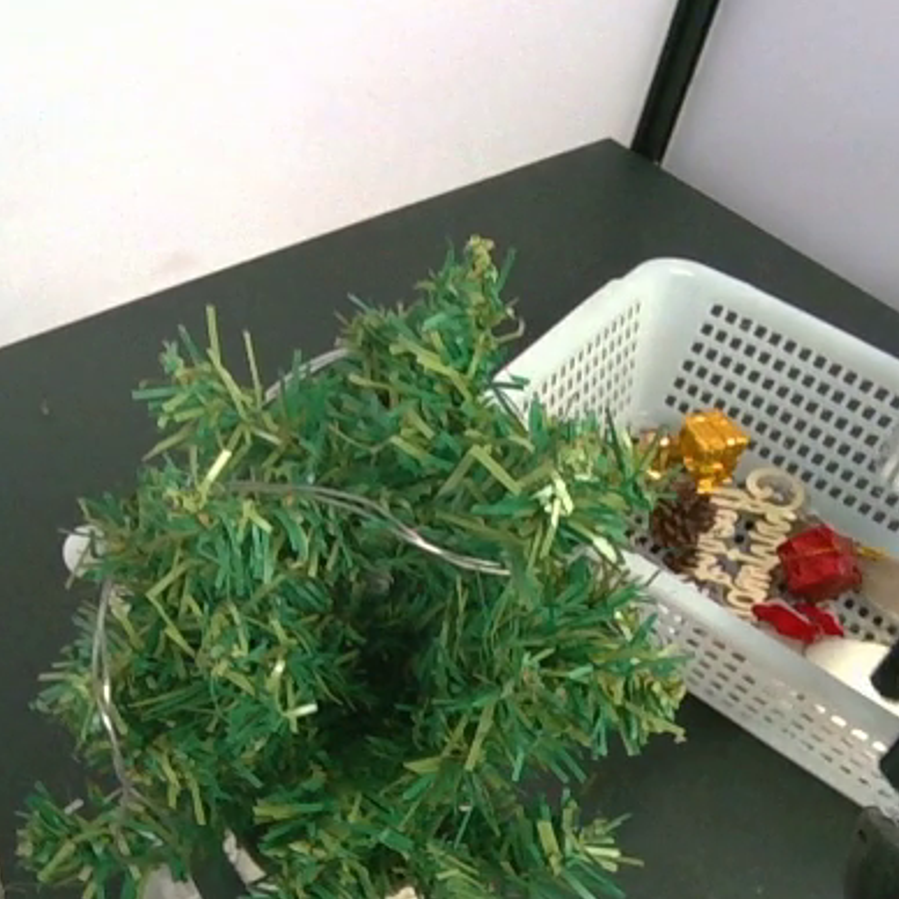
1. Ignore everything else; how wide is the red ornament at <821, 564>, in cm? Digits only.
4.6
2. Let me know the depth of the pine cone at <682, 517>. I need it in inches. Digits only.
21.8
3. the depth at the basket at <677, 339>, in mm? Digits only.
594
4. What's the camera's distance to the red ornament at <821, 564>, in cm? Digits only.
54.0
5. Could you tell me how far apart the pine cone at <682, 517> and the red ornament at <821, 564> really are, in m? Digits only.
0.085
